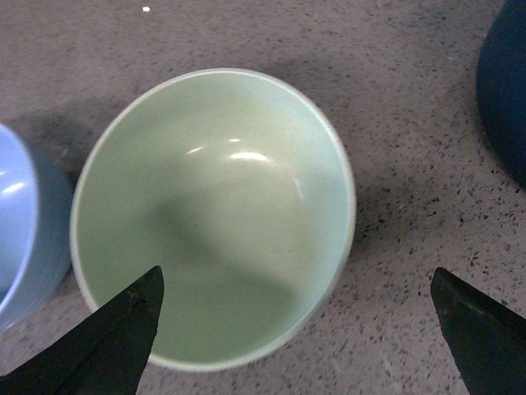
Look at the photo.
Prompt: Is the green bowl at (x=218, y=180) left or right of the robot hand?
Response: left

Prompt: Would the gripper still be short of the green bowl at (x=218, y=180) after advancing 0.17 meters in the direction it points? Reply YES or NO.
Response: NO

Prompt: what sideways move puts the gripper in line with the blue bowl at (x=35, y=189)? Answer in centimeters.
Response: 12.6 to the left

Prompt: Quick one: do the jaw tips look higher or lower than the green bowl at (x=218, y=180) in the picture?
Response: lower

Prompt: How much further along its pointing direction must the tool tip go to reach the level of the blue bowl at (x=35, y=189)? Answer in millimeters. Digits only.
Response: 72

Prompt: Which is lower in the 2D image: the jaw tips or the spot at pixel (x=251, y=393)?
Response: the spot at pixel (x=251, y=393)

